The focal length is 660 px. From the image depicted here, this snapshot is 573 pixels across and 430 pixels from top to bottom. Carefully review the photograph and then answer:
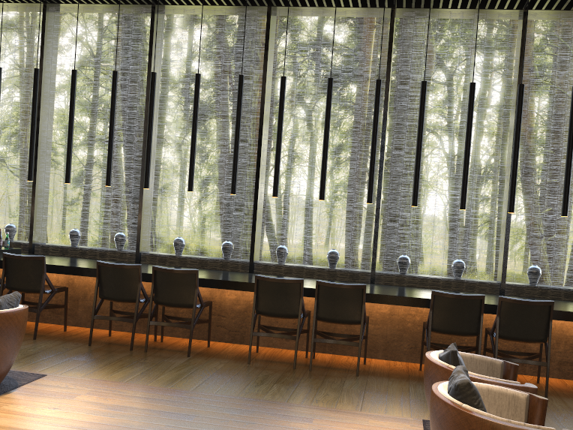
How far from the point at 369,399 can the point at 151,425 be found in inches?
71.5

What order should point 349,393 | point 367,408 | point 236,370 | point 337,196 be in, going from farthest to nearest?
point 337,196, point 236,370, point 349,393, point 367,408

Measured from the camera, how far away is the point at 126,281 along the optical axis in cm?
641

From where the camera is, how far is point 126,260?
856 centimetres

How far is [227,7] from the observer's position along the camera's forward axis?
27.4ft

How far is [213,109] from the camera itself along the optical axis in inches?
330

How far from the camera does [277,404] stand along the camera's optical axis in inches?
191

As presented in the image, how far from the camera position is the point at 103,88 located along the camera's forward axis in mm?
8641

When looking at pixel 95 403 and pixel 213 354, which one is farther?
pixel 213 354

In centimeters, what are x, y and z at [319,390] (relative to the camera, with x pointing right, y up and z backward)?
(27, -142, -533)

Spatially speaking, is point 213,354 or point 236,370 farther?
point 213,354

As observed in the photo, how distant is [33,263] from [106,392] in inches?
88.8

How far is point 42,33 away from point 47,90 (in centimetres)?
73

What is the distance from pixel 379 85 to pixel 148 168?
2.61 metres

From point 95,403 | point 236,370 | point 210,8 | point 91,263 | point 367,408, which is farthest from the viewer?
point 210,8

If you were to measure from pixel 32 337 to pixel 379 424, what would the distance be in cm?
378

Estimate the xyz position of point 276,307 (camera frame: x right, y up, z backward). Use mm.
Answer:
(-95, -864, -6181)

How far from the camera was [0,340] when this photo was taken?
448cm

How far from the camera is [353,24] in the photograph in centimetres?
811

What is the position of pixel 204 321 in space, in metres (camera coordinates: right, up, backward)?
(-0.83, -1.07, -6.64)

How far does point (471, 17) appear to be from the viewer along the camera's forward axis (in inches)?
310

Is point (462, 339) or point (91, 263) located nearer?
point (462, 339)

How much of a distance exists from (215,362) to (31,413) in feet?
6.81
